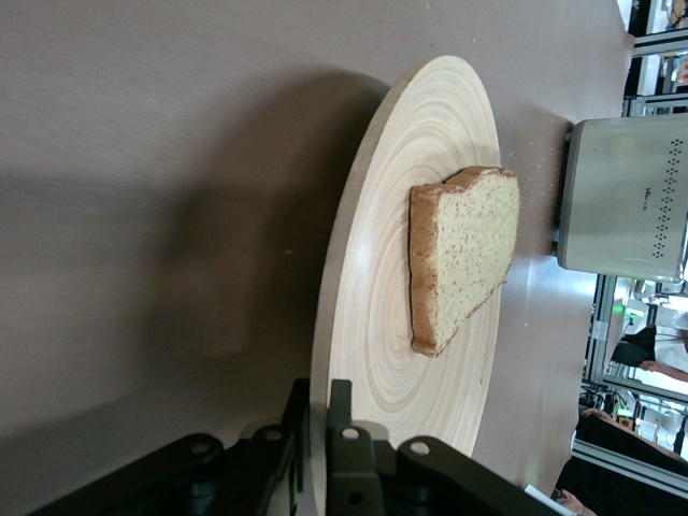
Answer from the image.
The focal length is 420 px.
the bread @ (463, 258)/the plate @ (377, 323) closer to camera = the plate
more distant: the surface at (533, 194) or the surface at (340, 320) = the surface at (533, 194)
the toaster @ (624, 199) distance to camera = 24.1 inches
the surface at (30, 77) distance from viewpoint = 4.6 inches
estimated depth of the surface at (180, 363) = 6.5 inches
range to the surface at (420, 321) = 10.2 inches
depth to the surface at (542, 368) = 28.9 inches
